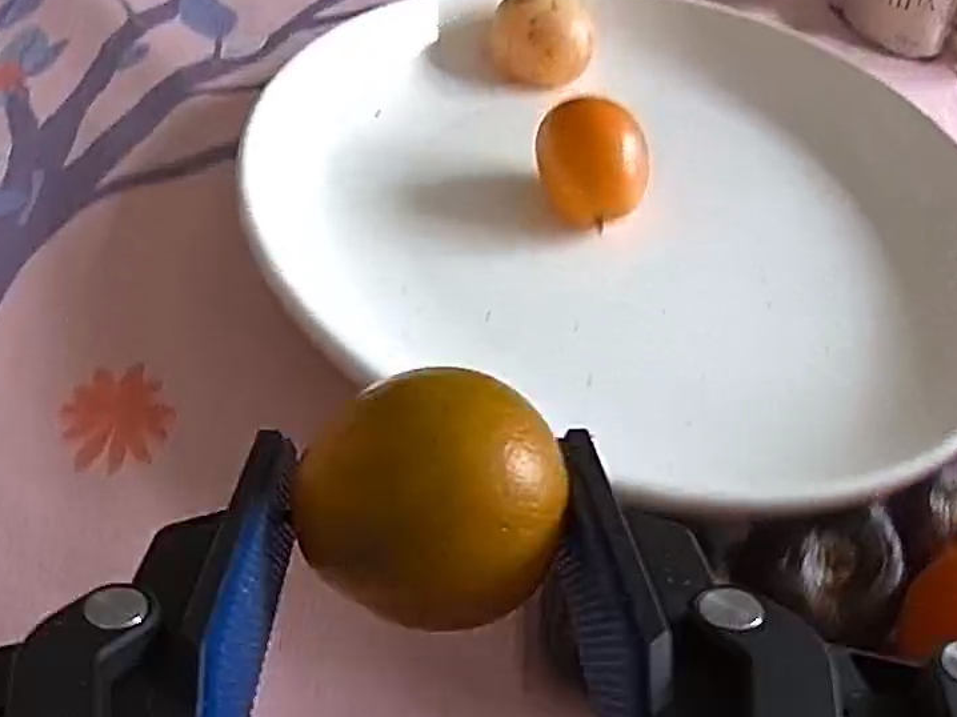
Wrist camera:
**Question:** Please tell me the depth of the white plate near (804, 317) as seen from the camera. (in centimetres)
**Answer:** 23.4 cm

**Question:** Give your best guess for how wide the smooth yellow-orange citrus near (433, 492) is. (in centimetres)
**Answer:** 3.4 cm

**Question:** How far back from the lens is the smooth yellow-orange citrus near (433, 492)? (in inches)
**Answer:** 3.7 in

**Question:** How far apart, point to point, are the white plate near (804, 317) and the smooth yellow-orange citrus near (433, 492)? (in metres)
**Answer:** 0.182 m

